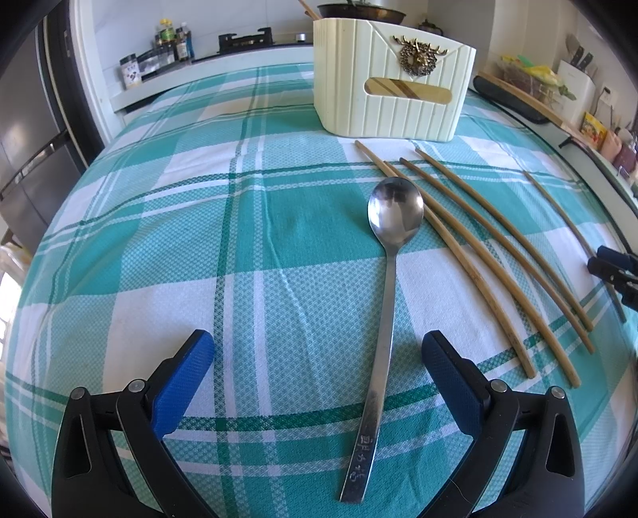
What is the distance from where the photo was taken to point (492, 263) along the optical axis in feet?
0.426

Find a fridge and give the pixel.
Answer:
(28,140)

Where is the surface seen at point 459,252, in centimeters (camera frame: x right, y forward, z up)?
(8.9, 13.6, 0.7)

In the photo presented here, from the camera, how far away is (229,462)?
75 mm

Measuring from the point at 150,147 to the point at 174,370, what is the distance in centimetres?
29.8

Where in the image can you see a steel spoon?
(393, 255)

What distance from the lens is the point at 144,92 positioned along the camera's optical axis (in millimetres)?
424

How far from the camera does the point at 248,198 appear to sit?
0.166 meters

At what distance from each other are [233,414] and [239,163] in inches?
7.41

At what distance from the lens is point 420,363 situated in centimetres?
10.3

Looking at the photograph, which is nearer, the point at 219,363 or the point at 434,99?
the point at 219,363

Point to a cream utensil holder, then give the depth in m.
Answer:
(393,76), 0.167 m

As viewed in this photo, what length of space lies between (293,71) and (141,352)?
0.591 m

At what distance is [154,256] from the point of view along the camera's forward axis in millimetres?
137

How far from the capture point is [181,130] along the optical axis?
25.7 cm

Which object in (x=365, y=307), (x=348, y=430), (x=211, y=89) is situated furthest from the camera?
(x=211, y=89)

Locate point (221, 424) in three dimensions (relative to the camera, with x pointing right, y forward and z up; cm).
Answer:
(-4.2, 8.6, -7.1)

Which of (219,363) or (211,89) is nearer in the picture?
(219,363)

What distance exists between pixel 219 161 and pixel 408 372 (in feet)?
0.717

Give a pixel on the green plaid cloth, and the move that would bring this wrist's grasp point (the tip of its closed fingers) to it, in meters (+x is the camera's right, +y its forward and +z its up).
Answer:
(199, 239), offset (-0.075, 0.016, 0.050)

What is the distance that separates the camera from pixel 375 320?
0.382ft
